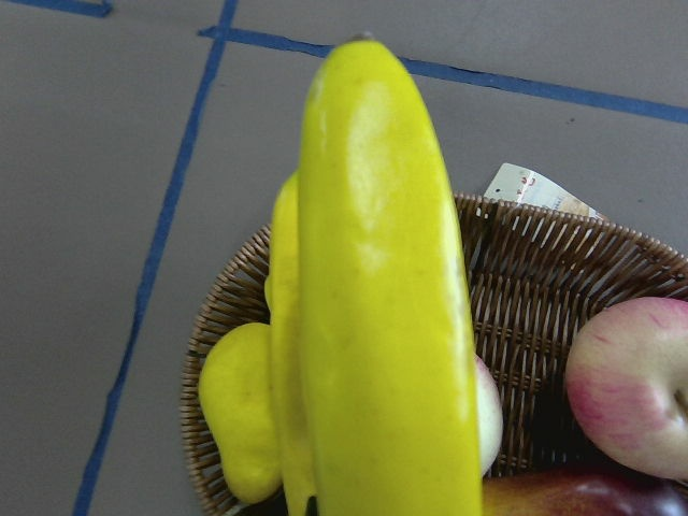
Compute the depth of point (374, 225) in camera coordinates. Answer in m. 0.111 m
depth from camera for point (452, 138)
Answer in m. 0.322 m
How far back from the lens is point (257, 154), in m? 0.334 m
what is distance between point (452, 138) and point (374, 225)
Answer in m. 0.231 m
